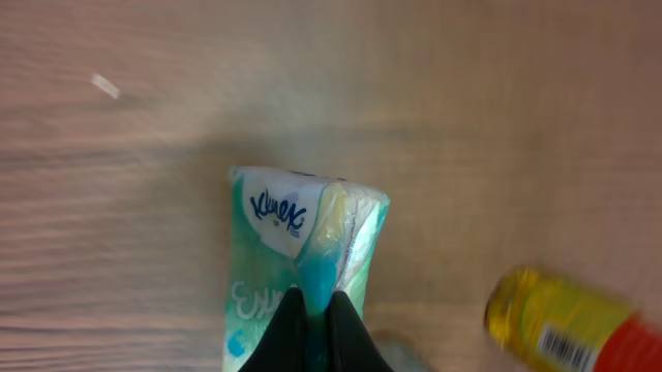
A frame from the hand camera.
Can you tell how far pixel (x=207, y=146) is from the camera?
roughly 18.7 cm
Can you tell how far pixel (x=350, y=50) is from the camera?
roughly 20.0 cm
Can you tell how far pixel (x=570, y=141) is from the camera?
roughly 24.0 cm
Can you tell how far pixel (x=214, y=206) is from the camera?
roughly 19.0 cm
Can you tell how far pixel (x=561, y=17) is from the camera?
roughly 23.1 cm
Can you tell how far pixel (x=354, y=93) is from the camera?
roughly 20.3 cm
